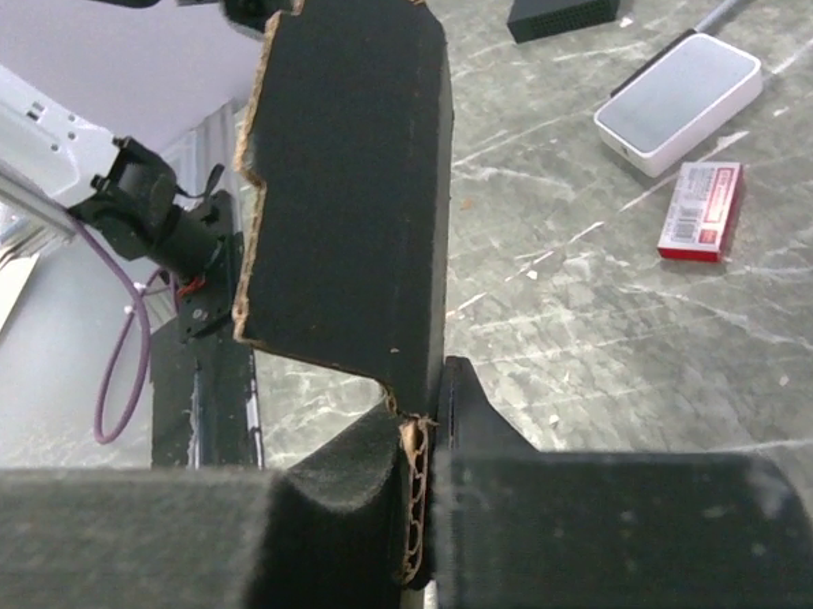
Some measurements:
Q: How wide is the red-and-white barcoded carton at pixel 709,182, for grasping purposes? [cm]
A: Roughly 4.0 centimeters.
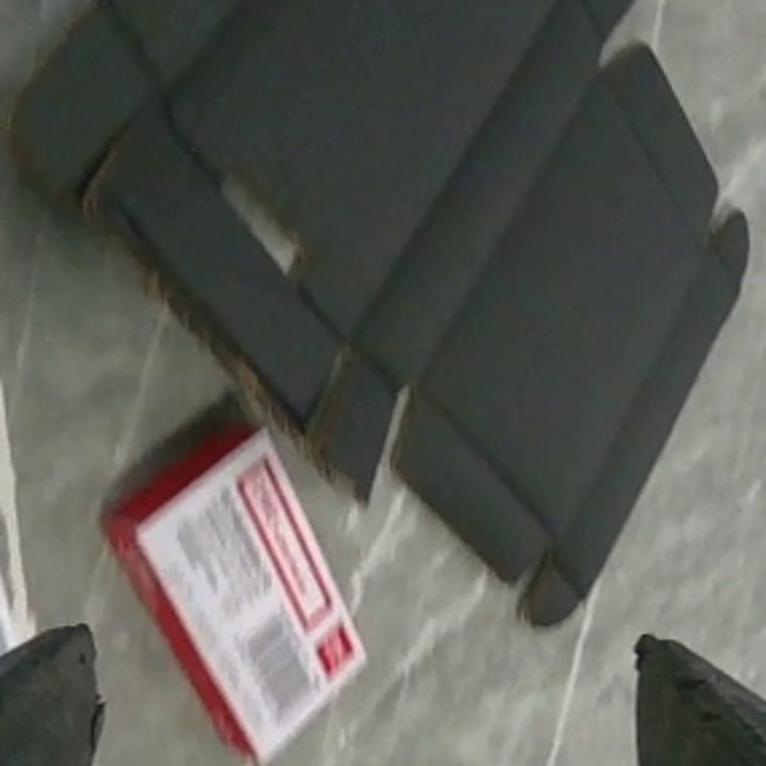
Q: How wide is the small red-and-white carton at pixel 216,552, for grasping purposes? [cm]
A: Roughly 3.9 centimeters.
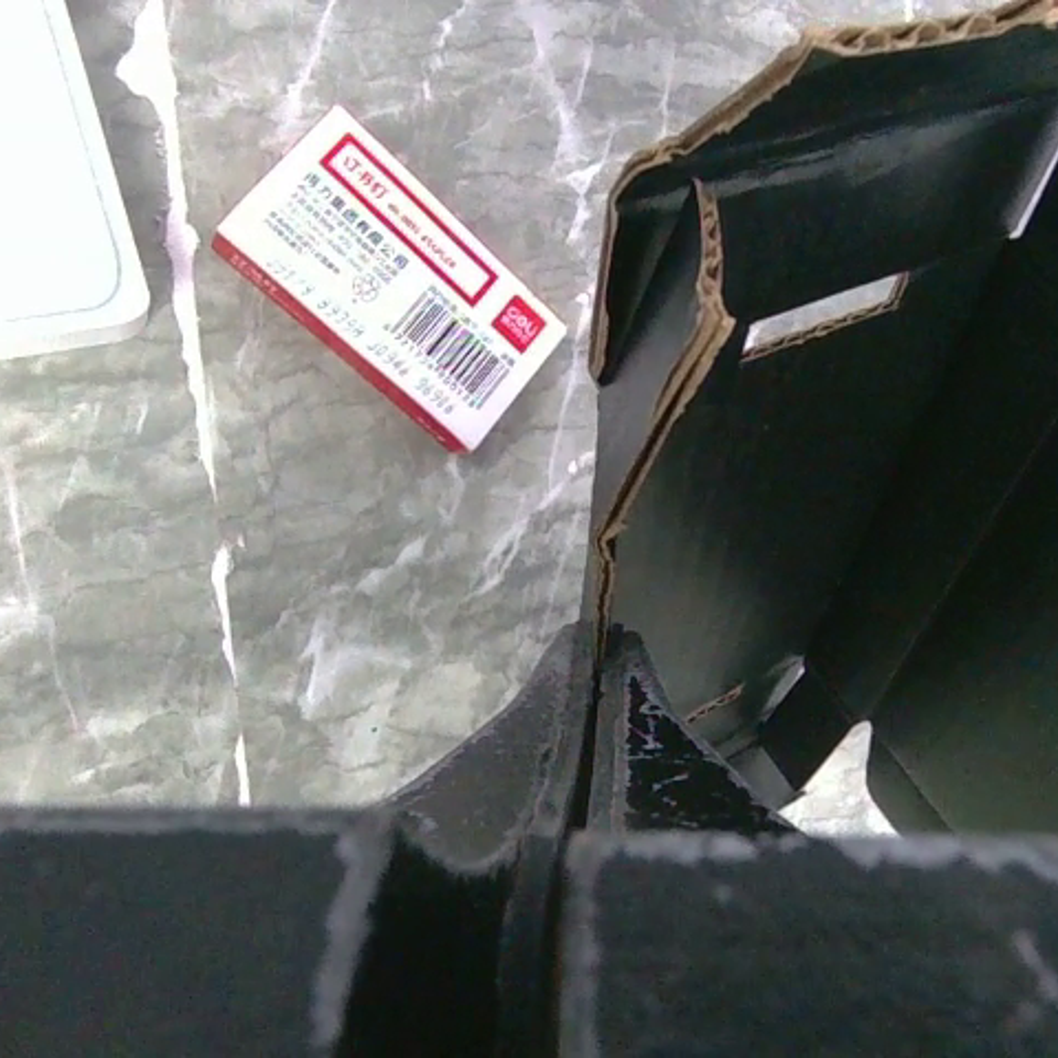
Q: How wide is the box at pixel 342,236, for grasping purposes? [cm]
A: Roughly 4.0 centimeters.
